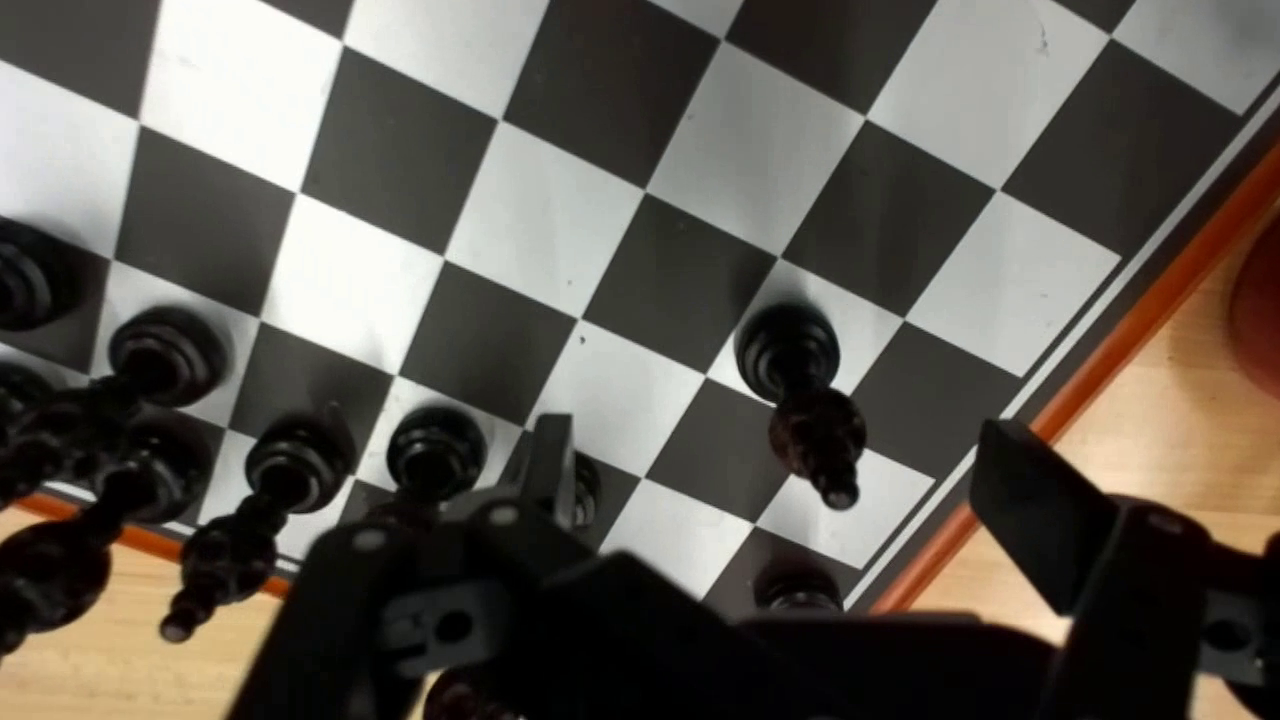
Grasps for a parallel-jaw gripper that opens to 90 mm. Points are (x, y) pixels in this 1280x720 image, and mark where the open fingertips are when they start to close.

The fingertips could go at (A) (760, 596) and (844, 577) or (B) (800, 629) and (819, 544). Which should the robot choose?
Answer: B

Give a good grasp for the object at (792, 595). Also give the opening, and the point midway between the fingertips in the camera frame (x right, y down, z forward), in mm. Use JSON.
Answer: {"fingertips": [[798, 618], [805, 553]], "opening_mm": 28, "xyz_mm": [53, 74, 241]}

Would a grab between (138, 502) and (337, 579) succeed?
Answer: Yes

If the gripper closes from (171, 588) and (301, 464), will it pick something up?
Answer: Yes

